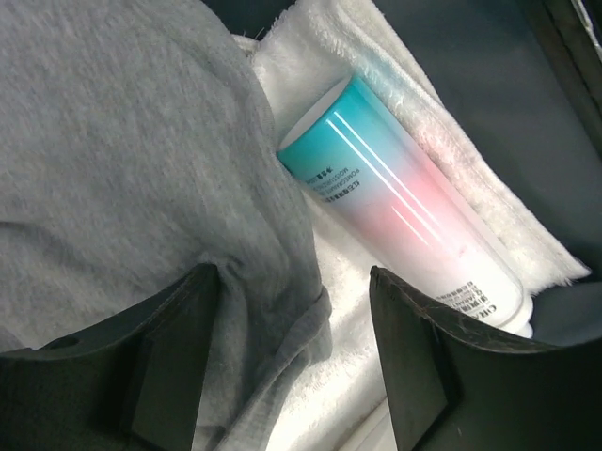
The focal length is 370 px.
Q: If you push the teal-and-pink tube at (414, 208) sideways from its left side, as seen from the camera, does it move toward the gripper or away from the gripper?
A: away from the gripper
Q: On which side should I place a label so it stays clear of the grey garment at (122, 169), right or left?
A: right
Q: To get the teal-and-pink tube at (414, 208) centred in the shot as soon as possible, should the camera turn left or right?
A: right
